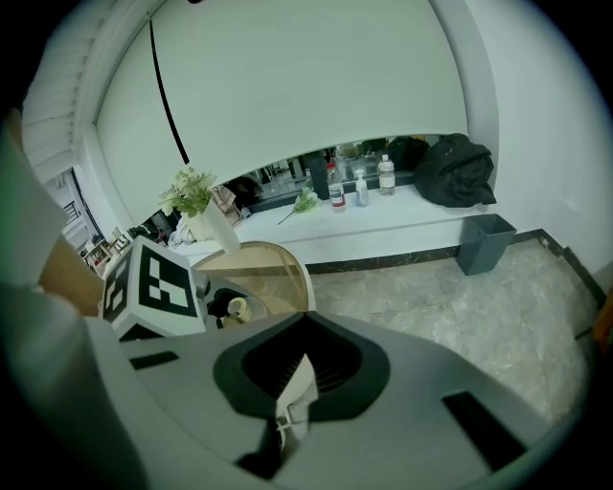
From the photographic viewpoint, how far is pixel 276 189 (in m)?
1.081

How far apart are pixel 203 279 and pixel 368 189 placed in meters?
0.943

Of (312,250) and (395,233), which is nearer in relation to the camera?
(395,233)

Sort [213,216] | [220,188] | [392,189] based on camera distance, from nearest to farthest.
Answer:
1. [213,216]
2. [392,189]
3. [220,188]

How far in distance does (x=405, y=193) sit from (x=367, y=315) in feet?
2.162

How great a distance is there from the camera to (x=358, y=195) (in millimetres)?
626

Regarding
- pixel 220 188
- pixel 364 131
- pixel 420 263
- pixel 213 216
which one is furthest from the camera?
pixel 220 188

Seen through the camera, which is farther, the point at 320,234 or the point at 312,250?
the point at 312,250

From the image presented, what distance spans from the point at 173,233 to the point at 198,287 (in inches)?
59.65

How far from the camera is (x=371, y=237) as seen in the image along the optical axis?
695 millimetres

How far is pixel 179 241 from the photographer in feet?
3.549

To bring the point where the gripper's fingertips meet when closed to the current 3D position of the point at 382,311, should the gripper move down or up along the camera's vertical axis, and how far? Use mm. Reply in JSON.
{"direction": "down", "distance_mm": 281}

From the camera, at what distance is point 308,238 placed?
760 millimetres

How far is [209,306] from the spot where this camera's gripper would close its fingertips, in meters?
0.125

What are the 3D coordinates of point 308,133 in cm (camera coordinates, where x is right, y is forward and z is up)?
(1.4, 62.5, 54.2)

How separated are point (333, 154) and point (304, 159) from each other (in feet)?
0.674

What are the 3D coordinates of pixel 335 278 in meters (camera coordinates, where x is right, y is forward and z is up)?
(0.180, 0.856, -0.221)

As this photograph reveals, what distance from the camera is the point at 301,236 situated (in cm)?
75.4

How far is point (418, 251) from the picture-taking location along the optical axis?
69.0cm

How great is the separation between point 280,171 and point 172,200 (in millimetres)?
803

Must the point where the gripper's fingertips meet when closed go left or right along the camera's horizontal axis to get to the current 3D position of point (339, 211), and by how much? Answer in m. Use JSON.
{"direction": "right", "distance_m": 0.167}

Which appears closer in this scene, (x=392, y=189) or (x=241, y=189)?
(x=392, y=189)

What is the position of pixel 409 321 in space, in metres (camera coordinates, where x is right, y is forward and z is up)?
(0.464, 0.521, -0.357)

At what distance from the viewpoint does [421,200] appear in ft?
1.891

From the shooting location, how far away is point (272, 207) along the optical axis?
102.1 cm

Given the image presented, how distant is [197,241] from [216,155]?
25.57 inches

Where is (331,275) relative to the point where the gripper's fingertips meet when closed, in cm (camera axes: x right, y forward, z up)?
(16.8, 77.5, -15.5)
